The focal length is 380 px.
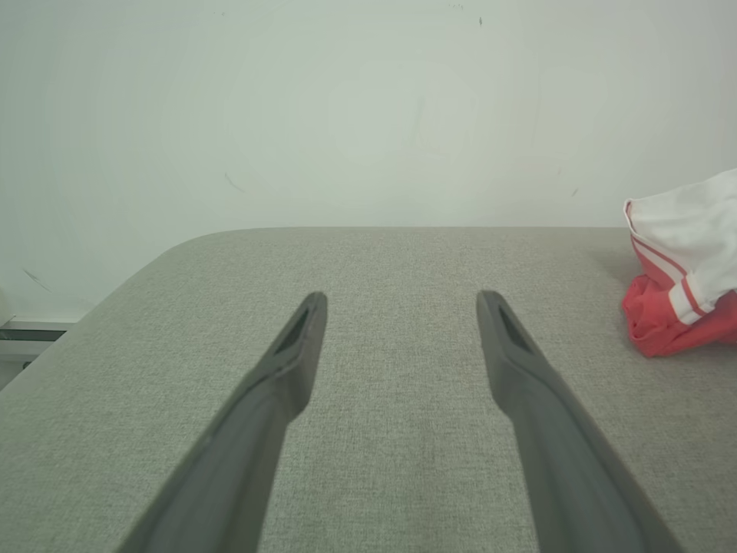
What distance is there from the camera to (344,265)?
1.267 ft

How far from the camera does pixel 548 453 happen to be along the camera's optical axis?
0.064 m

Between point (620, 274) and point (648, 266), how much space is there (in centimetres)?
5.3

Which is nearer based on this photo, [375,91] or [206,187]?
[375,91]

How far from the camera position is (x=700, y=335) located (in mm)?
220

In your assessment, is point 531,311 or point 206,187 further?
point 206,187

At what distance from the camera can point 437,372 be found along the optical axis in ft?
0.804

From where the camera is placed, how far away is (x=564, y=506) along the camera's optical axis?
56 millimetres

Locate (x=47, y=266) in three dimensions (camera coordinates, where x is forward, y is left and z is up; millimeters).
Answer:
(779, 641, 19)

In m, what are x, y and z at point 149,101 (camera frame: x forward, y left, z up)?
(0.625, 0.347, 0.278)

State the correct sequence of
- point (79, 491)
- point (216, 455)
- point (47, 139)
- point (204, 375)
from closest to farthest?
point (216, 455) < point (79, 491) < point (204, 375) < point (47, 139)

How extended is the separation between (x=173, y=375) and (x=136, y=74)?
1.834 feet

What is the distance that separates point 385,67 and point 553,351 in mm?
494

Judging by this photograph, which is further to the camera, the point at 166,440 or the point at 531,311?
the point at 531,311

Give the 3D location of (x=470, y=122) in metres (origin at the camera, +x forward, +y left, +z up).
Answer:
(0.587, -0.163, 0.243)

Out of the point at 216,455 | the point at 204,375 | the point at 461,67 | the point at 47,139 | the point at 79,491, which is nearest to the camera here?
the point at 216,455

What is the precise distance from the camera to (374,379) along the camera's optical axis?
246mm

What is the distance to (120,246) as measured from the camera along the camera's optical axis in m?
0.743

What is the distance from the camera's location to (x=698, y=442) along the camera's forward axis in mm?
187

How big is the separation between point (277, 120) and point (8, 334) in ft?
2.421

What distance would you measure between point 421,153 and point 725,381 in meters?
0.501

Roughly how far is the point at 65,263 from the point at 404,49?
2.473 feet

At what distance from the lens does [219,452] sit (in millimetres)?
65
